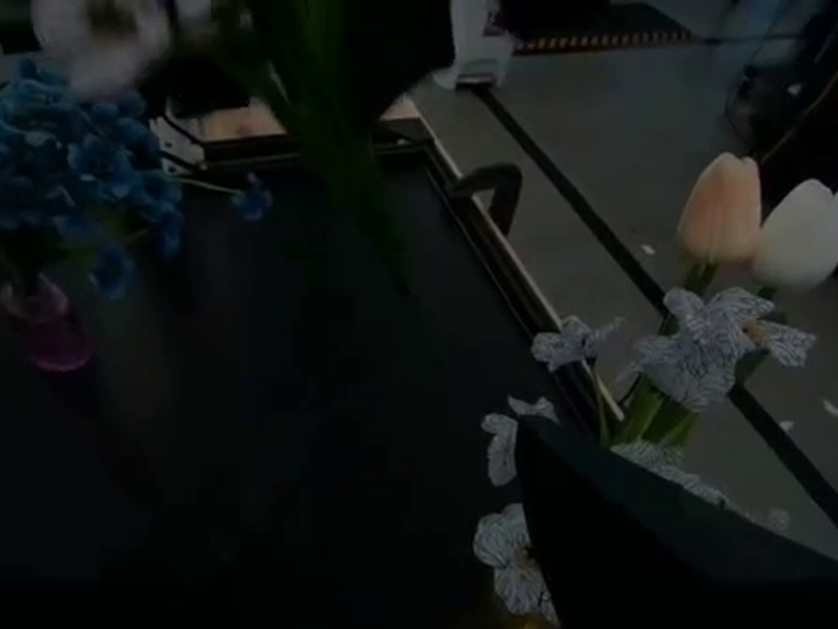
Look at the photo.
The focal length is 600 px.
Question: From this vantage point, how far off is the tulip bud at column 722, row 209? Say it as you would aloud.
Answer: ten inches

